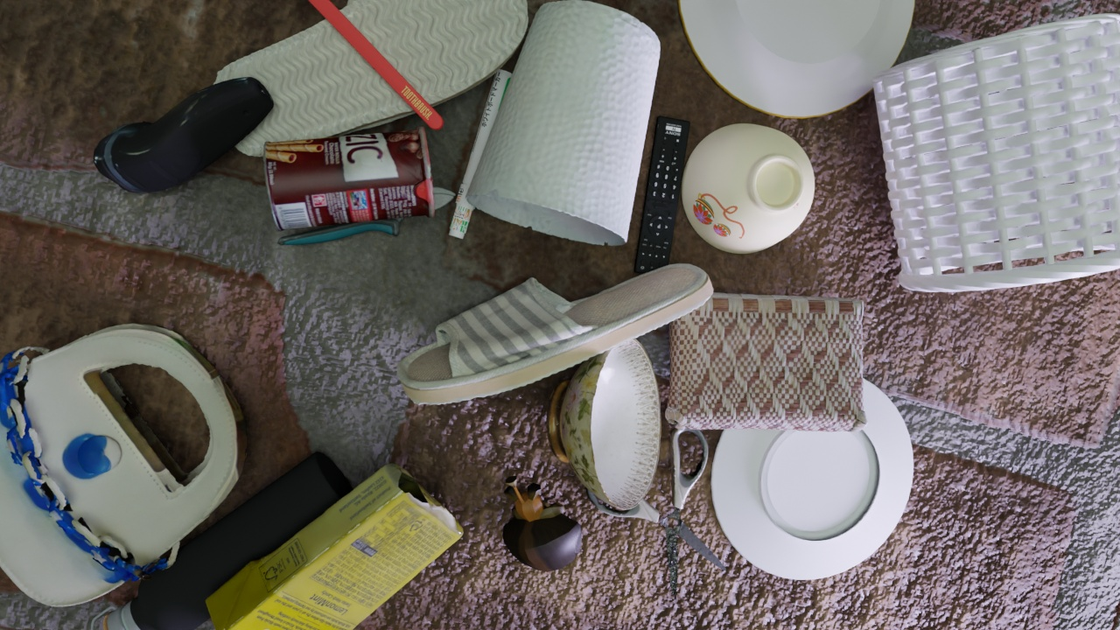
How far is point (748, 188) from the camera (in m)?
0.662
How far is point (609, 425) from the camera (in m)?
0.654
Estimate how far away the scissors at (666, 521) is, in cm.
74.4
